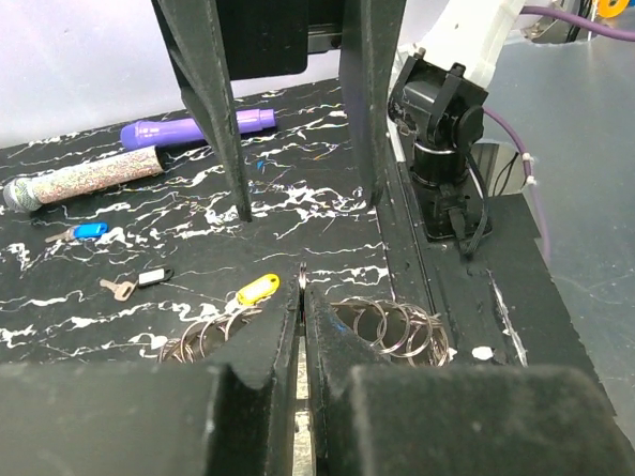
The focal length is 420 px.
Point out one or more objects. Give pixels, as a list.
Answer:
- keyring [392,325]

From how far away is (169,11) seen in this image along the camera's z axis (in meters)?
0.133

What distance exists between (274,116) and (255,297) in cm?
30.0

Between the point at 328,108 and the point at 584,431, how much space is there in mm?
643

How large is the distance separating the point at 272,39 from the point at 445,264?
1.085 feet

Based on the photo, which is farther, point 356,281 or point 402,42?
point 402,42

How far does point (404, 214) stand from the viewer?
498 mm

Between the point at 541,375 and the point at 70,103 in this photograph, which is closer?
the point at 541,375

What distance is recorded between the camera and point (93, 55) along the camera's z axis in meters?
0.649

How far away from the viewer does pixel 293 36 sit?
0.183 metres

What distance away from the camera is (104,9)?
0.596 m

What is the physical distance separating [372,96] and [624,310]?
372 mm

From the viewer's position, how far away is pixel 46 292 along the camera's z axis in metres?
0.513

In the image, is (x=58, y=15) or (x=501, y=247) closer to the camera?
(x=501, y=247)

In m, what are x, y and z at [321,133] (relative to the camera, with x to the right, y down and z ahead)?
(0.006, -0.151, 0.608)

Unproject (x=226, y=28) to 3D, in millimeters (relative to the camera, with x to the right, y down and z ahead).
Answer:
(-38, -87, 173)

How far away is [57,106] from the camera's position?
0.720 meters

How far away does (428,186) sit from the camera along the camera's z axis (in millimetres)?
500
